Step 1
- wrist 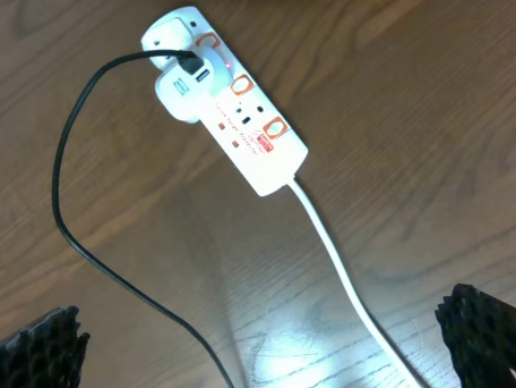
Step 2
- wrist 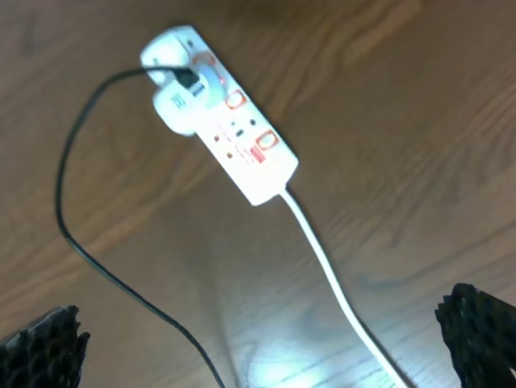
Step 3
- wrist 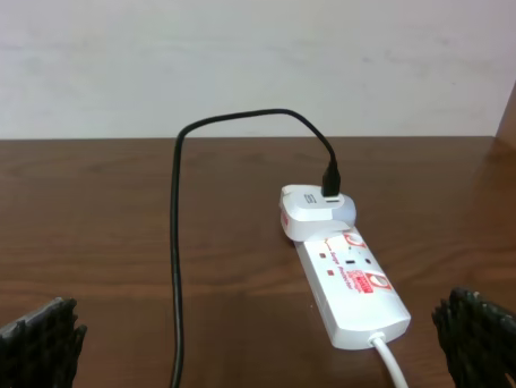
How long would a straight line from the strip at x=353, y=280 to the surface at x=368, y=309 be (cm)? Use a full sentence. Going straight from the strip at x=353, y=280 to the surface at x=368, y=309 covers 3.1 centimeters.
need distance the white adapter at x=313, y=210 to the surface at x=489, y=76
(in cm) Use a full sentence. From the white adapter at x=313, y=210 to the surface at x=489, y=76 it is 50.0 centimeters.
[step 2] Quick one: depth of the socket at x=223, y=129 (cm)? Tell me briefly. The camera depth at the socket at x=223, y=129 is 37.8 centimeters.
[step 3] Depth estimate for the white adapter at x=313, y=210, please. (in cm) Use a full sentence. In camera coordinates, the white adapter at x=313, y=210 has a depth of 33.9 centimeters.
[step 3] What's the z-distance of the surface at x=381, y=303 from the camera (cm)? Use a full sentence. The surface at x=381, y=303 has a depth from the camera of 28.9 centimeters.
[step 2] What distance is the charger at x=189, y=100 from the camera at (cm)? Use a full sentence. Looking through the camera, the charger at x=189, y=100 is about 34.8 centimeters away.
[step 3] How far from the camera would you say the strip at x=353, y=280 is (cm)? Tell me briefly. The camera depth at the strip at x=353, y=280 is 30.9 centimeters.
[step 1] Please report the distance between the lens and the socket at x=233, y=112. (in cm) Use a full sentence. From where the picture was taken, the socket at x=233, y=112 is about 35.6 centimeters away.
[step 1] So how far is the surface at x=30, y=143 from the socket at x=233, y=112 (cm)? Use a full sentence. The vector from the surface at x=30, y=143 to the socket at x=233, y=112 has a length of 24.4 centimeters.
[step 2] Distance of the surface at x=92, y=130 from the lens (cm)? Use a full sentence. The camera sees the surface at x=92, y=130 at a depth of 41.9 centimeters.
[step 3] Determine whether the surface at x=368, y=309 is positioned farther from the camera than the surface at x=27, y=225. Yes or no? No
